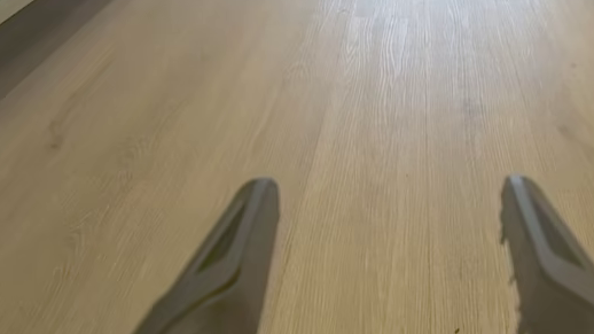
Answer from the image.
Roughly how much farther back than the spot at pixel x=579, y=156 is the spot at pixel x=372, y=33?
Roughly 16.6 inches.
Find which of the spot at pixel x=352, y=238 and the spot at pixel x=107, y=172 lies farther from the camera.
The spot at pixel x=107, y=172.
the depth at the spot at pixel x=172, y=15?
Roughly 56.7 inches.
